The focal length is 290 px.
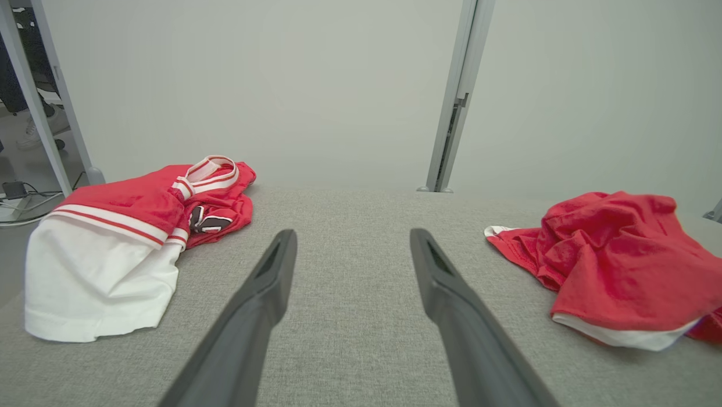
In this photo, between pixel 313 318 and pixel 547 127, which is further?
pixel 547 127

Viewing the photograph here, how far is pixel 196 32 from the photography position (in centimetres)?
67.2

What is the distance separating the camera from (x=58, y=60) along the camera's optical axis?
26.80 inches

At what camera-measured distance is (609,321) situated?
0.682 feet

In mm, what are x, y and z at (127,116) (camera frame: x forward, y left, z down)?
(752, 627, -235)

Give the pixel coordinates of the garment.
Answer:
(621, 268)

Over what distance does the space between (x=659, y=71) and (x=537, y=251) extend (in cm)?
83.1

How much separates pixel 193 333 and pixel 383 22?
0.721m

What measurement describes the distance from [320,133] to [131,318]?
64.3cm

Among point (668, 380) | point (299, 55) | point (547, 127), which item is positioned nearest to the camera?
point (668, 380)

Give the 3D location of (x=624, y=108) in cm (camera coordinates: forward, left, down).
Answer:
(76.5, -72.7, -26.4)

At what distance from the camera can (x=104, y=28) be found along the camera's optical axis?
2.157 ft

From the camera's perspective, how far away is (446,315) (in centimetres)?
7.5

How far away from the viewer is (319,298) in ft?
0.817

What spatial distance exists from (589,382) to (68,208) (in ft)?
1.432

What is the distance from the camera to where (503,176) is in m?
0.855

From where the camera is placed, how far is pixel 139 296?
8.98 inches

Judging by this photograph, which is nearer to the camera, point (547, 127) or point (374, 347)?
point (374, 347)
